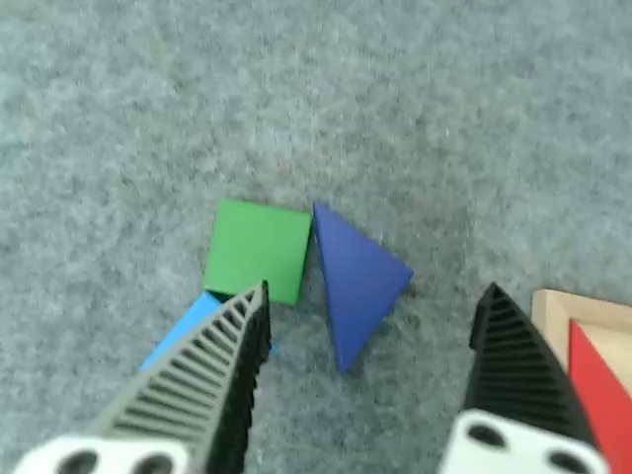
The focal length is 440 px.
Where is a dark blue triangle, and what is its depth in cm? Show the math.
Position in the image: (355, 277)
Edges: (326, 288), (412, 274)
Span in pixels = √((412 − 326)² + (288 − 274)²) = 87 px
True span ≈ 3.4 cm
Depth = focal length × true span ÷ span in pixels = 440 × 3.4 ÷ 87 = 17.2 cm
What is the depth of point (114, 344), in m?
0.156
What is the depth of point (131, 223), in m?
0.168
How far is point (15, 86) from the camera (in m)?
0.175
